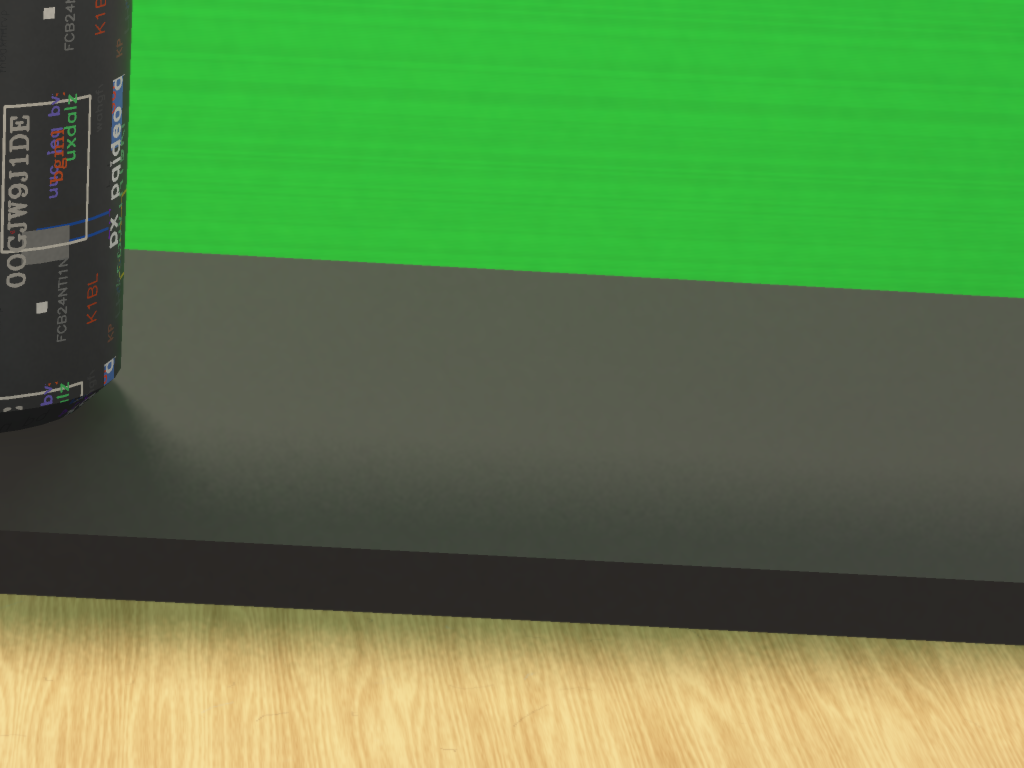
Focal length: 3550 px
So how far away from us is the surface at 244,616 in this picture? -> Maybe 1327 millimeters.
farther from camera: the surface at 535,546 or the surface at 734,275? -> I think the surface at 734,275.
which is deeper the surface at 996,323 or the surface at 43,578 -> The surface at 996,323 is deeper.
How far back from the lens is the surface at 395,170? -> The camera is 1336 millimeters from the surface at 395,170.
